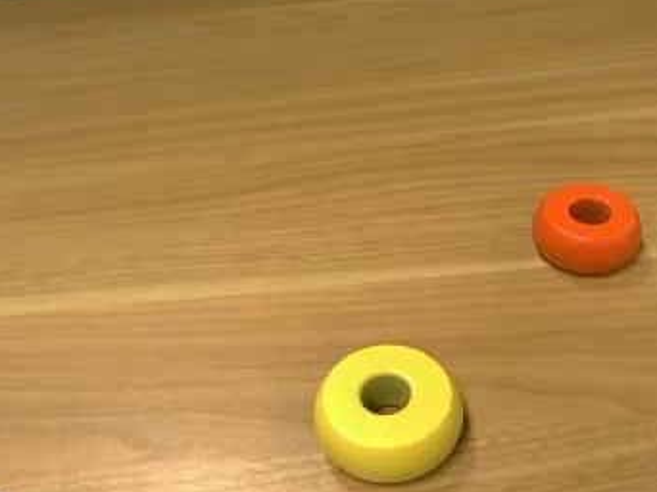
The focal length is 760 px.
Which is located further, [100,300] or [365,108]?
[365,108]

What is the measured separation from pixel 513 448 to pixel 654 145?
7.73 inches

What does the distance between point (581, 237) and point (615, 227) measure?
1.5 centimetres

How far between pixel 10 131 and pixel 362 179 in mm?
208

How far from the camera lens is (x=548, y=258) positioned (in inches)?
12.07

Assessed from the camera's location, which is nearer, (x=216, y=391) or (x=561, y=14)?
(x=216, y=391)

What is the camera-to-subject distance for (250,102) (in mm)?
432

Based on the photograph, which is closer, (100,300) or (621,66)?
(100,300)

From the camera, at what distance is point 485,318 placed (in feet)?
0.941

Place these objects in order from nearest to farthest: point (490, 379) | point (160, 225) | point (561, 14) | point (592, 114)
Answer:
point (490, 379) → point (160, 225) → point (592, 114) → point (561, 14)

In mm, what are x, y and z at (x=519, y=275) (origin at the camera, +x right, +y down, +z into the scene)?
(78, 12, 303)

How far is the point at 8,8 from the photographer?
1.889 feet

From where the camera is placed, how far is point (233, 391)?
0.891 feet

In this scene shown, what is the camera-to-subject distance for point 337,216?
13.56 inches

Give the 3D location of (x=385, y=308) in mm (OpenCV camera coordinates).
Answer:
(23, 25, 296)

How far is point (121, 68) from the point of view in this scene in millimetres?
481

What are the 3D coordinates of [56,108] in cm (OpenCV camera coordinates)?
(-15.7, -7.9, 44.9)

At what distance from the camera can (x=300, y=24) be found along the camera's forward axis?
506mm

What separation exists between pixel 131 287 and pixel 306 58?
0.210 meters

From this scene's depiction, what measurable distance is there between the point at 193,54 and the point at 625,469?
0.367 meters

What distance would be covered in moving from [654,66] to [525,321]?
222 millimetres

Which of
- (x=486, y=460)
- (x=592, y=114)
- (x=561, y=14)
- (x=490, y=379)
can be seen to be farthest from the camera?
(x=561, y=14)

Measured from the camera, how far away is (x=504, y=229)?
12.83 inches
